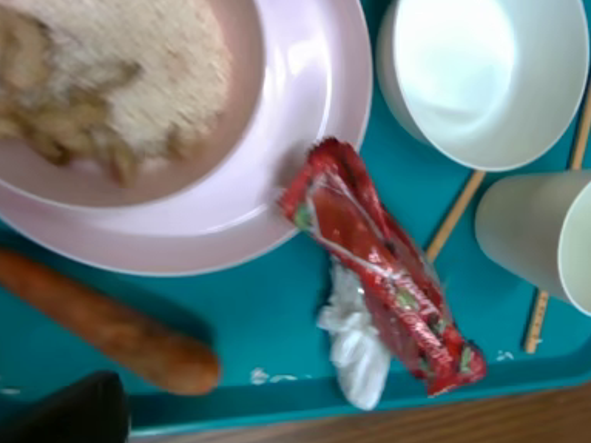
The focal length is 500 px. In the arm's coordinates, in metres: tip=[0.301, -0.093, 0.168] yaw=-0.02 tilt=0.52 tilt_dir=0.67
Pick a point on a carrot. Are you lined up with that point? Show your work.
Carrot: pixel (168, 358)
Spot straight below the gripper: (231, 247)
Gap right in the picture: about -0.031 m
Gap up in the picture: about -0.049 m
Picture right, in the arm's axes = (cos(yaw), sin(yaw)) = (cos(-0.02), sin(-0.02)) = (1.000, -0.020)
Picture up, in the arm's axes = (-sin(yaw), cos(yaw)) = (0.020, 1.000)
Move = gap right * picture right + gap up * picture up = -0.031 * (1.000, -0.020) + (-0.049) * (0.020, 1.000) = (-0.032, -0.048) m
Goal = tip + move = (0.301, -0.093) + (-0.032, -0.048) = (0.269, -0.141) m
Length of the move = sqrt((-0.032)^2 + (-0.048)^2) = 0.058 m
Lined up (within 0.02 m)? 0.058 >= 0.02, so no
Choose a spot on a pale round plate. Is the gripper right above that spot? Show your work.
Pale round plate: pixel (209, 229)
Spot straight below the gripper: (231, 247)
Gap right in the picture: about -0.009 m
Gap up in the picture: about 0.007 m
Picture right, in the arm's axes = (cos(yaw), sin(yaw)) = (cos(-0.02), sin(-0.02)) = (1.000, -0.020)
Picture up, in the arm's axes = (-sin(yaw), cos(yaw)) = (0.020, 1.000)
Move = gap right * picture right + gap up * picture up = -0.009 * (1.000, -0.020) + 0.007 * (0.020, 1.000) = (-0.009, 0.007) m
Goal = tip + move = (0.301, -0.093) + (-0.009, 0.007) = (0.292, -0.086) m
Length of the move = sqrt((-0.009)^2 + 0.007^2) = 0.011 m
Lined up (within 0.02 m)? 0.011 < 0.02, so yes
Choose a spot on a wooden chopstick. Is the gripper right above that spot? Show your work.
Wooden chopstick: pixel (539, 311)
Spot straight below the gripper: (231, 247)
Gap right in the picture: about 0.203 m
Gap up in the picture: about -0.060 m
Picture right, in the arm's axes = (cos(yaw), sin(yaw)) = (cos(-0.02), sin(-0.02)) = (1.000, -0.020)
Picture up, in the arm's axes = (-sin(yaw), cos(yaw)) = (0.020, 1.000)
Move = gap right * picture right + gap up * picture up = 0.203 * (1.000, -0.020) + (-0.060) * (0.020, 1.000) = (0.202, -0.064) m
Goal = tip + move = (0.301, -0.093) + (0.202, -0.064) = (0.503, -0.157) m
Length of the move = sqrt(0.202^2 + (-0.064)^2) = 0.212 m
Lined up (within 0.02 m)? 0.212 >= 0.02, so no
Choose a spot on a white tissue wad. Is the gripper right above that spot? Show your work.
White tissue wad: pixel (360, 355)
Spot straight below the gripper: (231, 247)
Gap right in the picture: about 0.063 m
Gap up in the picture: about -0.061 m
Picture right, in the arm's axes = (cos(yaw), sin(yaw)) = (cos(-0.02), sin(-0.02)) = (1.000, -0.020)
Picture up, in the arm's axes = (-sin(yaw), cos(yaw)) = (0.020, 1.000)
Move = gap right * picture right + gap up * picture up = 0.063 * (1.000, -0.020) + (-0.061) * (0.020, 1.000) = (0.062, -0.062) m
Goal = tip + move = (0.301, -0.093) + (0.062, -0.062) = (0.363, -0.155) m
Length of the move = sqrt(0.062^2 + (-0.062)^2) = 0.088 m
Lined up (within 0.02 m)? 0.088 >= 0.02, so no
